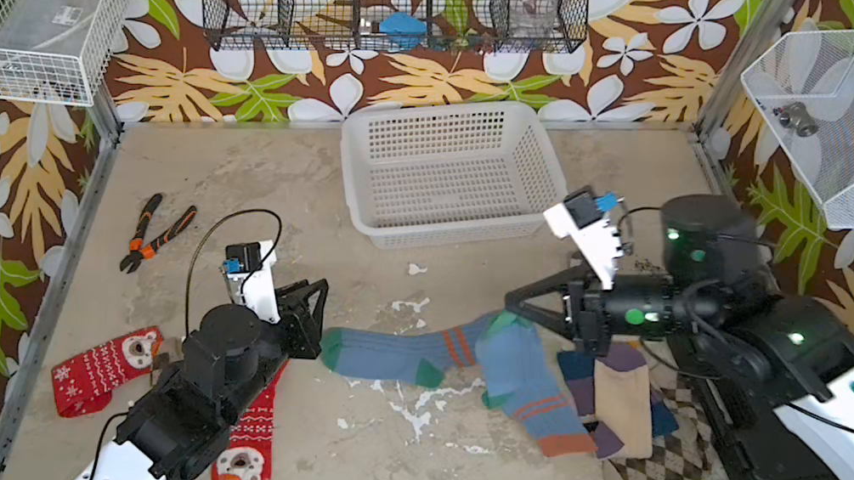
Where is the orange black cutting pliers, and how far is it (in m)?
(140, 245), 1.043 m
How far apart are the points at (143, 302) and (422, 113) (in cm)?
60.8
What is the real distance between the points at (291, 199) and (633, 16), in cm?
67.6
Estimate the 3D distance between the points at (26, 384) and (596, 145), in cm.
106.4
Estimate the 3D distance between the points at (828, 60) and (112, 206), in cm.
119.2
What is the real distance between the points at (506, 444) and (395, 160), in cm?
52.1
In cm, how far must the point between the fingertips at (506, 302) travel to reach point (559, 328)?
6.1
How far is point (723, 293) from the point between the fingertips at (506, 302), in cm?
20.4
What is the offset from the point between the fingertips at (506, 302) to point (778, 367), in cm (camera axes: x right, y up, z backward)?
16.3, -1.5, 18.0
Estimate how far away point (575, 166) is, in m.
1.17
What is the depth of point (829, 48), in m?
0.95
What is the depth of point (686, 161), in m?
1.20
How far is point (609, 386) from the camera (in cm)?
88.6
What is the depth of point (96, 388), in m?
0.87
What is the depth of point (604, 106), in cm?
124.5
